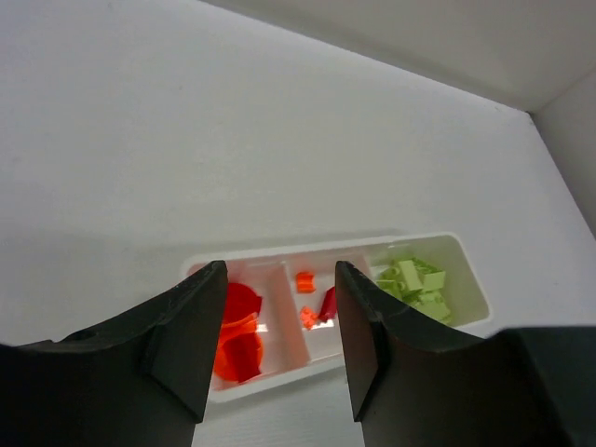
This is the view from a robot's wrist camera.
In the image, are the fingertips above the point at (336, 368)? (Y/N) Y
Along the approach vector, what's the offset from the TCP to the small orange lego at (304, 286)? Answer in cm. 9.4 cm
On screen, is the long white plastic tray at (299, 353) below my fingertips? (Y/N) Y
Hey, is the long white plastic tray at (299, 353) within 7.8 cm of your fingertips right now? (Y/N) N
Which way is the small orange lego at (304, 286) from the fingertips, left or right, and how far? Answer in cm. 1.1 cm to the right
